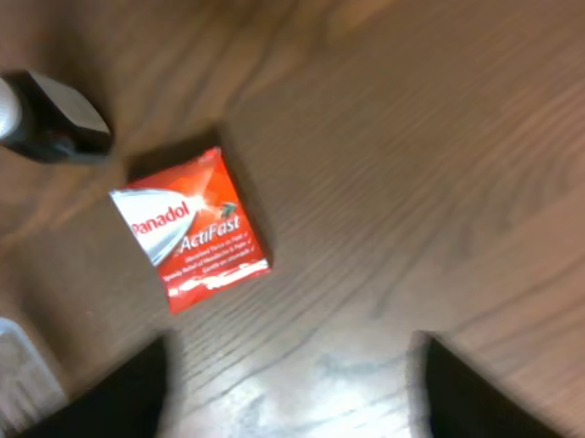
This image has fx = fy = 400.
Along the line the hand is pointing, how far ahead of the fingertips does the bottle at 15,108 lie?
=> 10.2cm
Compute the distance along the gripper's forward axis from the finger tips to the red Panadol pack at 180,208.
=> 14.4cm
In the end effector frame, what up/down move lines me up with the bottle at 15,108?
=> up 4.3cm
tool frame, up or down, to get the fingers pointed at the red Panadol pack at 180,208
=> down
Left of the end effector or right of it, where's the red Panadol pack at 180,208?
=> left
